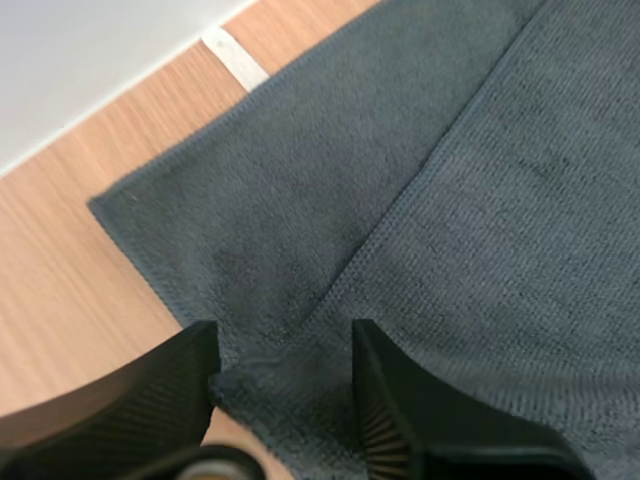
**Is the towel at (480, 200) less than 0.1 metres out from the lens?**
No

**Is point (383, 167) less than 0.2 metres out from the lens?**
Yes

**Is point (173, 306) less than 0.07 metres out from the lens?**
No

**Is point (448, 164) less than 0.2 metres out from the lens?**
Yes

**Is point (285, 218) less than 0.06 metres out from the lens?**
No

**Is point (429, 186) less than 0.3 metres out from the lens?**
Yes

